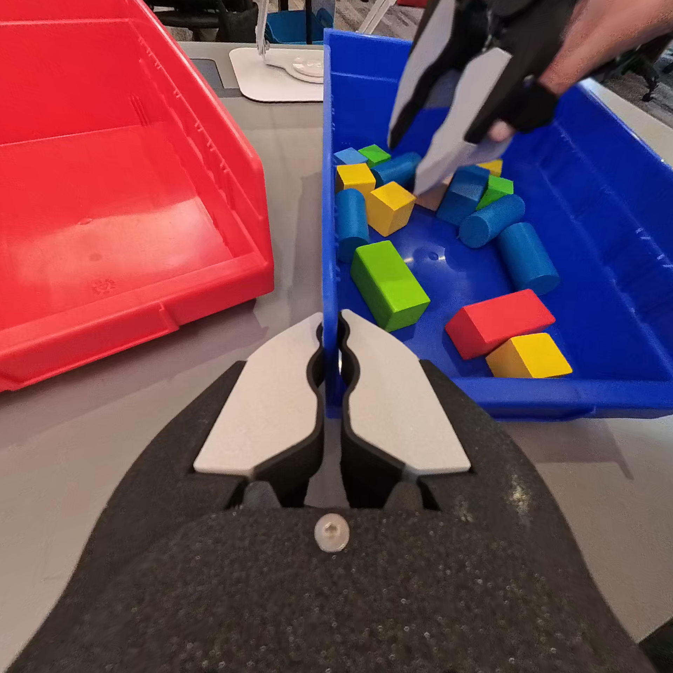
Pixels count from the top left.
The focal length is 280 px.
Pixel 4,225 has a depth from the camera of 8.7 inches.
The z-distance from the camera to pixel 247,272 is 6.4 inches.
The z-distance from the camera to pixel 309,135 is 13.3 inches.
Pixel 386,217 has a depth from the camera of 9.7 inches.
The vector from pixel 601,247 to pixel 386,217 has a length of 6.2 inches.
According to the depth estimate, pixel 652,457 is 7.4 inches from the camera.
